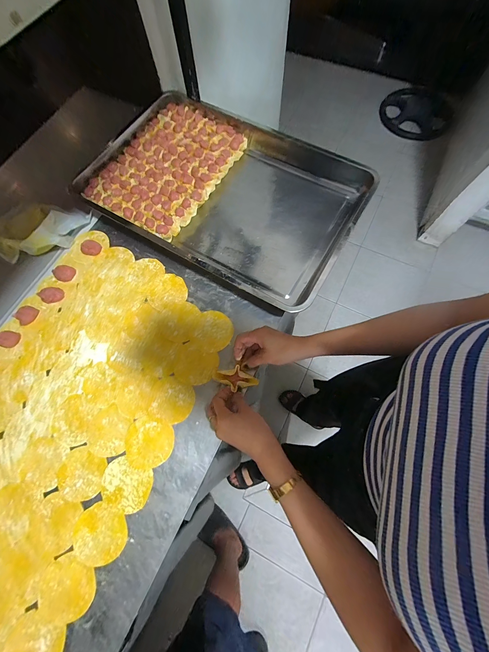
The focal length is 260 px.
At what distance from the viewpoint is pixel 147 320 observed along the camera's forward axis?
0.505 m

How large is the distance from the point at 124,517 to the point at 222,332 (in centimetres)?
33.7

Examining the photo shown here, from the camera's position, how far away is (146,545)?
1.280 ft

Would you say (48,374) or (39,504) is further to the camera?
(48,374)

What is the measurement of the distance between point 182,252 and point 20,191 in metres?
0.675

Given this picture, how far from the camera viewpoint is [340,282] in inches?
56.47

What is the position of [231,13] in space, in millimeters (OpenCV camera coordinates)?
(-42, -976, 796)

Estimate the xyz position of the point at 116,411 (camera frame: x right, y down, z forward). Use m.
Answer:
(-0.228, 0.151, 0.453)

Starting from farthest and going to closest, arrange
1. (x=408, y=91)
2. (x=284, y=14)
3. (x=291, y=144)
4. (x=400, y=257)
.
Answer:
(x=408, y=91)
(x=400, y=257)
(x=284, y=14)
(x=291, y=144)

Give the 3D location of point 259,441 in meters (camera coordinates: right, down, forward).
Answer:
(0.021, 0.162, 0.359)

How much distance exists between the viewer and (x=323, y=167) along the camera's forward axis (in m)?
0.586

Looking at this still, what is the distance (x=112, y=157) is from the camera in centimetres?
60.3

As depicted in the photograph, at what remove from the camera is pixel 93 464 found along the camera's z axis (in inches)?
16.80

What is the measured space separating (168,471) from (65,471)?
0.174 meters

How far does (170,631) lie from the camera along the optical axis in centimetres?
63.3

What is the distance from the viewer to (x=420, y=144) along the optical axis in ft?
5.348

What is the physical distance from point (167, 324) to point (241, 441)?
26.1cm

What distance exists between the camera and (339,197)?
0.598 metres

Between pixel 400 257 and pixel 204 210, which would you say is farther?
pixel 400 257

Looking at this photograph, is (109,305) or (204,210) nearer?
(109,305)

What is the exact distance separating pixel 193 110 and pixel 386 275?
4.105 feet

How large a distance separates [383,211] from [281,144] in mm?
1258

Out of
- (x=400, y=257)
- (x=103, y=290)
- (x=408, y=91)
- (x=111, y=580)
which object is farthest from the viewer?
(x=408, y=91)
